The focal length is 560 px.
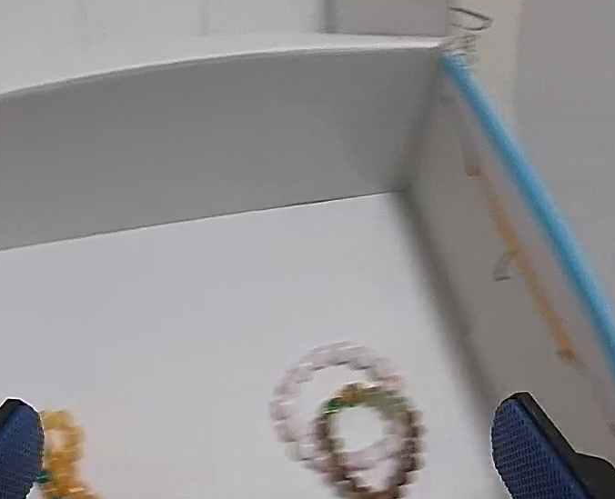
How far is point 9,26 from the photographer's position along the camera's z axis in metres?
0.41

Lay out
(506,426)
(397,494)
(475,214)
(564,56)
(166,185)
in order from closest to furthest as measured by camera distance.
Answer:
(506,426)
(397,494)
(475,214)
(166,185)
(564,56)

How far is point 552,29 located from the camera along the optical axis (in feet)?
1.83

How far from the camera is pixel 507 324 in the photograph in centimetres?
27.3

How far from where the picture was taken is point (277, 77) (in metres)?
0.28

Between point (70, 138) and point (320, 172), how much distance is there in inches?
5.98

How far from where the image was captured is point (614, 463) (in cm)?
19.1

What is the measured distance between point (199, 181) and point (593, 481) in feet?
0.94

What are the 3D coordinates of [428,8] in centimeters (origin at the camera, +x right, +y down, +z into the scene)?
(7.3, -14.2, 30.4)

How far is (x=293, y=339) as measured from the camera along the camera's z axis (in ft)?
1.02

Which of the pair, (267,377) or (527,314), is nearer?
(527,314)

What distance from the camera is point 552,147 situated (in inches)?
16.91

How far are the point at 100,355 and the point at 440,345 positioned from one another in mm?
194

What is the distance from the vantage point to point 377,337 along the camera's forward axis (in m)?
0.32

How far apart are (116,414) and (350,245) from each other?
0.17 m

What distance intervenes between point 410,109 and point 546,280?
0.14 meters

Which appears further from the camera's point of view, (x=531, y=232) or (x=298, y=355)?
(x=298, y=355)

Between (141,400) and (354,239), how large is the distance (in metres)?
0.16

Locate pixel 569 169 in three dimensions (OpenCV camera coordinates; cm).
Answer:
(21.3, -6.4, 41.5)

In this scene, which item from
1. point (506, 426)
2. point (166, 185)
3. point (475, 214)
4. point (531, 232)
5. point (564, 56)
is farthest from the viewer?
point (564, 56)

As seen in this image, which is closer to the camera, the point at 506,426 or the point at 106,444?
the point at 506,426

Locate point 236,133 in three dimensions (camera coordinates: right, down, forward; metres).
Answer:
(-0.039, -0.065, 0.304)

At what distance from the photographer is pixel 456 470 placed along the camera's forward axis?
273 millimetres
